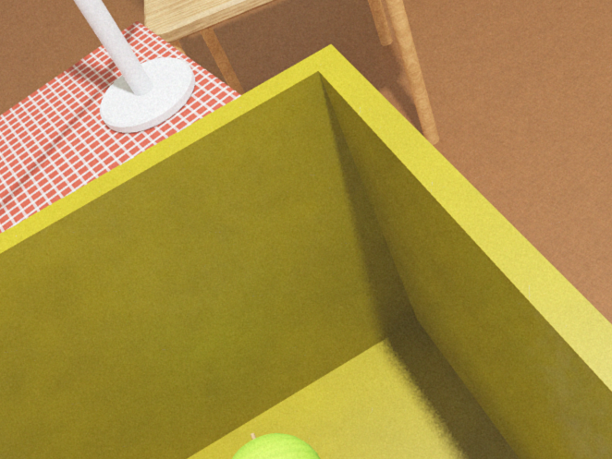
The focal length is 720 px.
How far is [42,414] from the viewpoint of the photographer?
39.7 centimetres

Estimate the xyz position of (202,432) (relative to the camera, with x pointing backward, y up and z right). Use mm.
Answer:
(-468, -131, -67)

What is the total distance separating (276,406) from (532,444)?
0.611 ft

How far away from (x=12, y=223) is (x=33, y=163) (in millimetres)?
86

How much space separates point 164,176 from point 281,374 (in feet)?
0.597

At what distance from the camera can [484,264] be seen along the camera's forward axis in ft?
0.810

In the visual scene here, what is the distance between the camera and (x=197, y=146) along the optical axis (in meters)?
0.331

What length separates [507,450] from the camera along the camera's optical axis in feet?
1.357

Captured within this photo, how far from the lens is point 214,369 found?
43.3cm

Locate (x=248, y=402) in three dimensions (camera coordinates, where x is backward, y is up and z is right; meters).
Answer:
(-0.467, -0.112, -0.037)

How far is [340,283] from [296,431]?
10.7cm

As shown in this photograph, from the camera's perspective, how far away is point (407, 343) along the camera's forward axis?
1.571 feet

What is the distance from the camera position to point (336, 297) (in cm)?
43.8

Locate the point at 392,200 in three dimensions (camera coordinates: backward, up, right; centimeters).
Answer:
(-33.9, 1.3, 4.1)

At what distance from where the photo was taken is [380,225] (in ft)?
1.356

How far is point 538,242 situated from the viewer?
1239 mm
